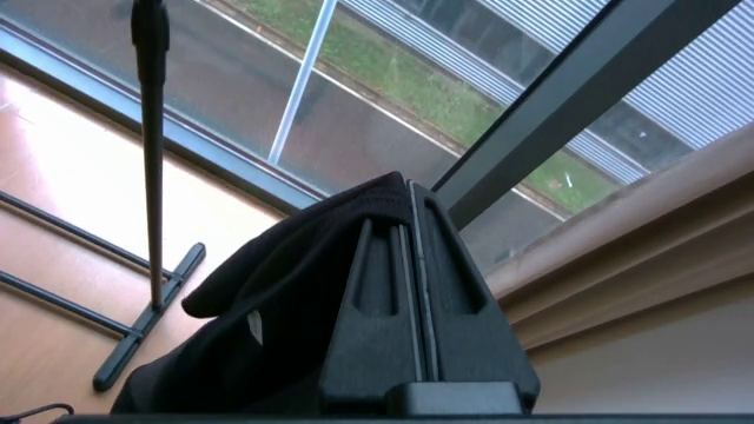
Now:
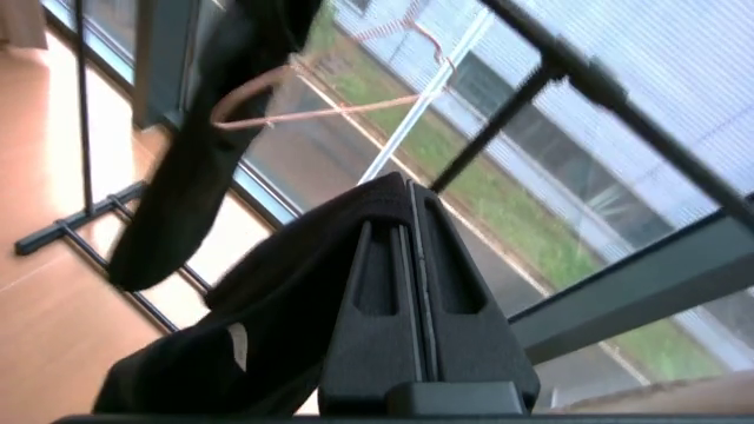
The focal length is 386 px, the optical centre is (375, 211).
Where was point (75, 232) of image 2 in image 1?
out of view
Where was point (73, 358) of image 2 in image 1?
out of view
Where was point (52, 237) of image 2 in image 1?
out of view
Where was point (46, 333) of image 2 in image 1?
out of view
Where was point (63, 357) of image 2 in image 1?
out of view
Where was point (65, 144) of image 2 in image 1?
out of view
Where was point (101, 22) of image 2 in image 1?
out of view
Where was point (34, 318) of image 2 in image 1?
out of view
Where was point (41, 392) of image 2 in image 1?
out of view
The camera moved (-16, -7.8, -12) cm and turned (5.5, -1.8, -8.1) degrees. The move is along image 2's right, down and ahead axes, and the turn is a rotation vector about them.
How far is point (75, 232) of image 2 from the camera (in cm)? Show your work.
In image 1: out of view, so can't triangulate
Estimated depth ≈ 108.0 cm
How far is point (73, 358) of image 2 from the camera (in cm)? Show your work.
In image 1: out of view, so can't triangulate
Estimated depth ≈ 93.5 cm
